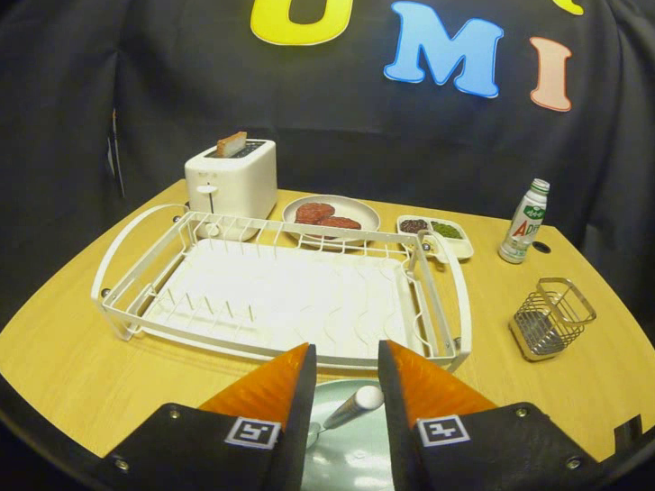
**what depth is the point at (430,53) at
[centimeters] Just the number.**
59.5

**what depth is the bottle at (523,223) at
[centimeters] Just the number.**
48.2

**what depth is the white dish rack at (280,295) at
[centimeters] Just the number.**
40.9

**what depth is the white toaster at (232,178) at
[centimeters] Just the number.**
43.8

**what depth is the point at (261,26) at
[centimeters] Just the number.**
56.2

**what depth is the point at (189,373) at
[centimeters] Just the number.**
28.2

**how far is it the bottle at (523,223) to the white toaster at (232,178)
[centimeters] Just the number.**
53.8

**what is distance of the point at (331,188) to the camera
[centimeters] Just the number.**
82.7

